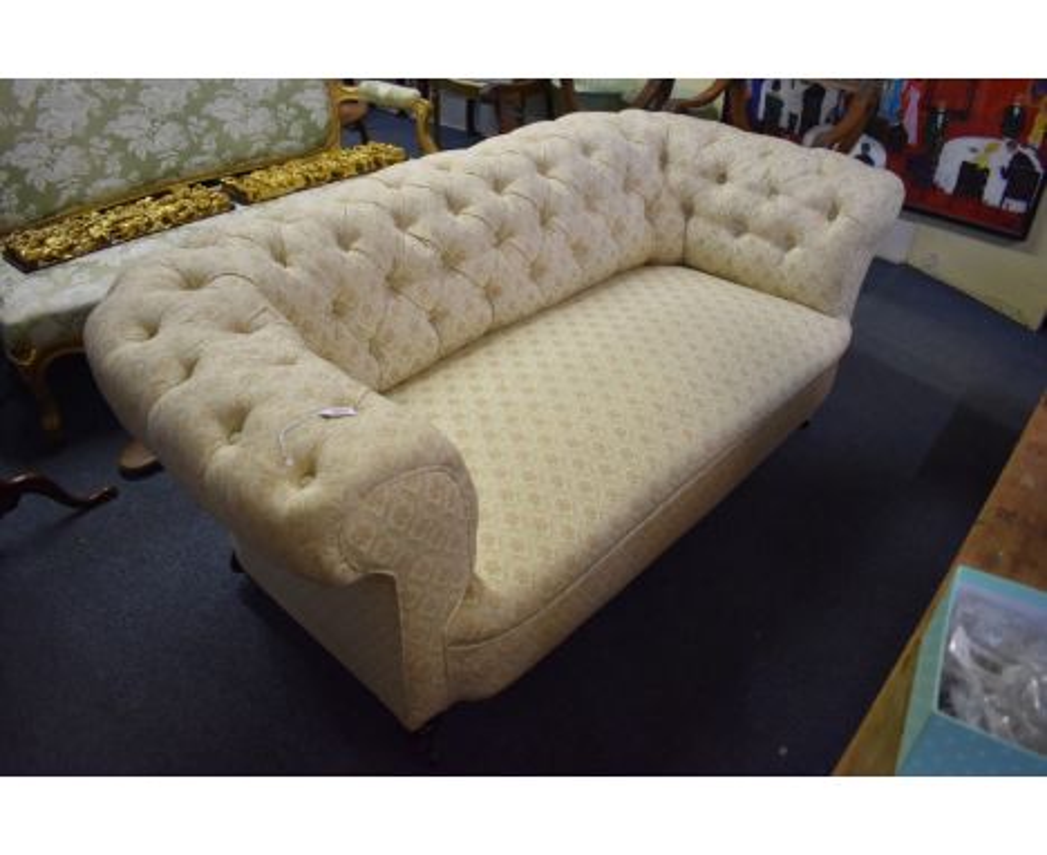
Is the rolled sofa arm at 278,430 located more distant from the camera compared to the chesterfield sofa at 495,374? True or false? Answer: False
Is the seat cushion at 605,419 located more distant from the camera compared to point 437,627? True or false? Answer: True
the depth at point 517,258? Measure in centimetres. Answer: Approximately 241 cm
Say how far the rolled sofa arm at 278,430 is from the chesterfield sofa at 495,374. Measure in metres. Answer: Approximately 0.72 m
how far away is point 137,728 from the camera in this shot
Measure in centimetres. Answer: Approximately 208 cm
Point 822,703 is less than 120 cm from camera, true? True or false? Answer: False
